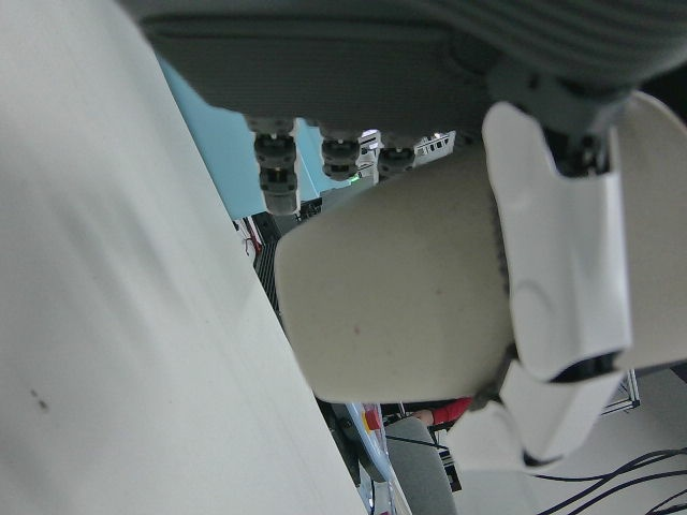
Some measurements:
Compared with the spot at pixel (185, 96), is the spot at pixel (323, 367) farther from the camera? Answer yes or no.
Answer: No.
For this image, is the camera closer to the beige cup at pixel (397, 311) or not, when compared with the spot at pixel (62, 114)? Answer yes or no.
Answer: Yes.
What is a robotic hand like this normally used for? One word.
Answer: Grasping
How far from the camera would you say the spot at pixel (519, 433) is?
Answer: 9.4 cm.
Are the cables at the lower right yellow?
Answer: No, they are black.
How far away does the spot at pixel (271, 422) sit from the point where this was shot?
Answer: 39.6 cm.
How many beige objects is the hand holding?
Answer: Just one
